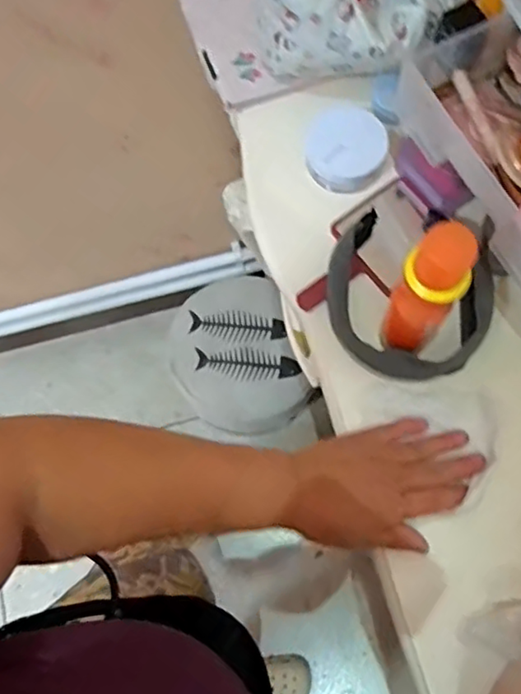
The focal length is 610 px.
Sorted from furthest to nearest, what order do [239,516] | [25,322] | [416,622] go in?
1. [25,322]
2. [416,622]
3. [239,516]

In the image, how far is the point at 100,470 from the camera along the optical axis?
0.36 meters

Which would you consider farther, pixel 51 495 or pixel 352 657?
pixel 352 657

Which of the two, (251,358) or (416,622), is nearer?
(416,622)

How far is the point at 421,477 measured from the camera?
0.47m

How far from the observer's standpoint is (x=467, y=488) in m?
0.46

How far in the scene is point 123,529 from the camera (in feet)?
1.23

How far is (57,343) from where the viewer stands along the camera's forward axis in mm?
1330

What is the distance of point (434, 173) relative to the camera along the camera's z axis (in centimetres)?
52.6

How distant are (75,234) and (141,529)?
840 mm

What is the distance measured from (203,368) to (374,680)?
26.51 inches

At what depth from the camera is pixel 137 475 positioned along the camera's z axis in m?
0.38

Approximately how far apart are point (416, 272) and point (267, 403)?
73.7 centimetres

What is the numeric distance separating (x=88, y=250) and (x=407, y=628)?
904 mm

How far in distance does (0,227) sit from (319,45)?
2.446ft

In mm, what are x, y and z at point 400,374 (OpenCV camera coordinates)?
(118, 23, 500)

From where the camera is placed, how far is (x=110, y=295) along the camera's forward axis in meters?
1.24

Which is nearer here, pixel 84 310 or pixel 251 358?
pixel 251 358

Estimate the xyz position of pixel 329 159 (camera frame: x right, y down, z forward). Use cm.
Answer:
(6.3, -17.0, 54.5)

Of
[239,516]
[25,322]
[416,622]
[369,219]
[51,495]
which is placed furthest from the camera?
[25,322]

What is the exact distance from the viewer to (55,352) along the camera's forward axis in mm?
1338

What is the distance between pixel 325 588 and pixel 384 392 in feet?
2.66

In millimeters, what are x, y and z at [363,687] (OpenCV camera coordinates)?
(196, 642, 1137)
